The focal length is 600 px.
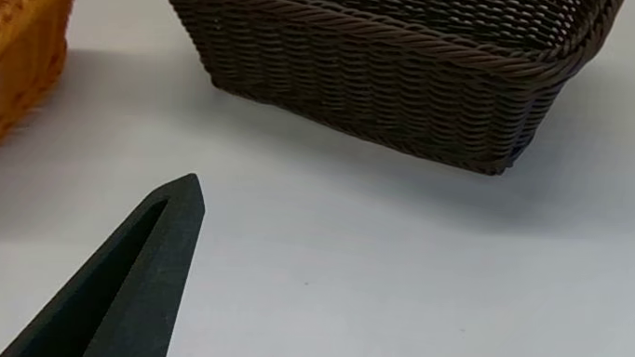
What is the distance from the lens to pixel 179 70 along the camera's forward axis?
494mm

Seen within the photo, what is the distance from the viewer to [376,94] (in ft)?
1.22

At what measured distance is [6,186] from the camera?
39.8 cm

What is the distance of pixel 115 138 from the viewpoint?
1.413ft

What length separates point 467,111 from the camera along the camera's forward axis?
33.9 cm

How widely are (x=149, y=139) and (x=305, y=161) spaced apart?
0.364 ft

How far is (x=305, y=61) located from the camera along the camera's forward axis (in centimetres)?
38.4

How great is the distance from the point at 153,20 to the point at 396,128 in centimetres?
28.0

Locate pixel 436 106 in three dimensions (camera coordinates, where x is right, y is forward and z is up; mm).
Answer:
(70, 349, 42)

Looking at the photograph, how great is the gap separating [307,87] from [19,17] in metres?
0.17

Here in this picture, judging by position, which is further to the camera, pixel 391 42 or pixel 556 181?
pixel 556 181

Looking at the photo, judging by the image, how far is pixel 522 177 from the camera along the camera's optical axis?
37.7 centimetres

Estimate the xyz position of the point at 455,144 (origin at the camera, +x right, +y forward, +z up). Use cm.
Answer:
(8.6, 36.7, 2.1)

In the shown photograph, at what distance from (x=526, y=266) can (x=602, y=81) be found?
212mm

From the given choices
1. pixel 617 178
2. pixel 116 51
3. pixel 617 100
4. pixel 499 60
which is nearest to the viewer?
pixel 499 60

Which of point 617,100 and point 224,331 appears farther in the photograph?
point 617,100

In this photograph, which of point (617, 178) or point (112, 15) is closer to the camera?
point (617, 178)

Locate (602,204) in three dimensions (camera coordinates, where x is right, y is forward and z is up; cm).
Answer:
(17.6, 35.4, -1.6)

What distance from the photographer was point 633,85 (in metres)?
0.45

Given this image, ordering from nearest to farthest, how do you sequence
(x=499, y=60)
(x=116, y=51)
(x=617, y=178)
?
(x=499, y=60) → (x=617, y=178) → (x=116, y=51)

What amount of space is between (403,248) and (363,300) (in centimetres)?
4.3

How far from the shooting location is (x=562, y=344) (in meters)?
0.28

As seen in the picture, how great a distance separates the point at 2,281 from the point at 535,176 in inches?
12.51
